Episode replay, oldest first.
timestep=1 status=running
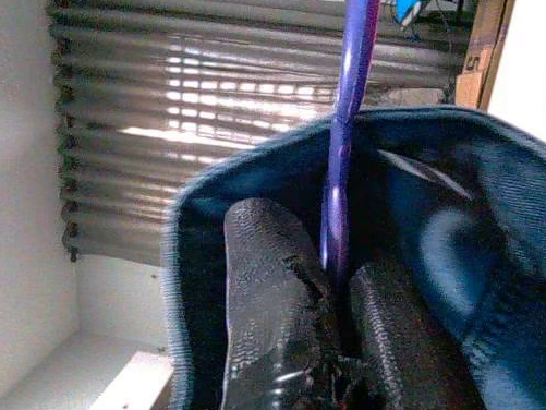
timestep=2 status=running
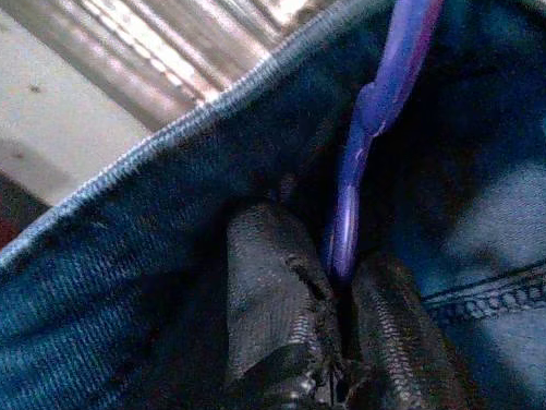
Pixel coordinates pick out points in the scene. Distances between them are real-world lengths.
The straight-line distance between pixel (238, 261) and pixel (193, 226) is fifteen millimetres.
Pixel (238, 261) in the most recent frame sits eighty-two millimetres from the camera.
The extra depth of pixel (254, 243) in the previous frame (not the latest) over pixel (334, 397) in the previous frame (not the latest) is twenty-one millimetres.
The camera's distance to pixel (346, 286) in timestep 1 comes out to seventy-nine millimetres.
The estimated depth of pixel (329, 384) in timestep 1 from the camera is fifty-three millimetres.
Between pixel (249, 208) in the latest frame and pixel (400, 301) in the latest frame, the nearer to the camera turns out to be pixel (400, 301) in the latest frame.
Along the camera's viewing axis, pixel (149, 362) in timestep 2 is one hundred millimetres out.
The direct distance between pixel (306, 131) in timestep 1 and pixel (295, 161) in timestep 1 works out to seven millimetres.
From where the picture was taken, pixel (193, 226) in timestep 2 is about ninety-two millimetres away.
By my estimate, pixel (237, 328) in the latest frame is sixty-nine millimetres from the camera.
